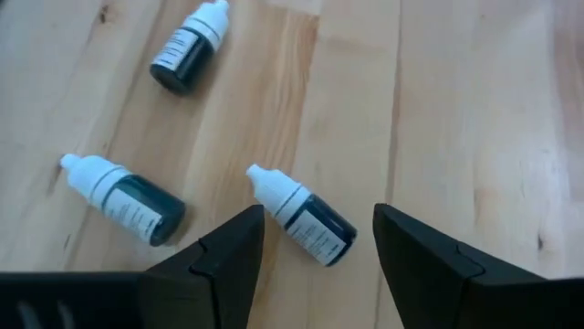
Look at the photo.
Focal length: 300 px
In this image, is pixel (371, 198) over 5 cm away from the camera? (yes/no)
yes
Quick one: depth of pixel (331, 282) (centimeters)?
12.1
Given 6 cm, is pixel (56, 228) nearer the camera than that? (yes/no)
no
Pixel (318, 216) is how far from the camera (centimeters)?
10.8
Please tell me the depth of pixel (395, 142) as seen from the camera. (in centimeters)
14.2
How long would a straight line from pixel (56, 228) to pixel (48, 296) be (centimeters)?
10.1
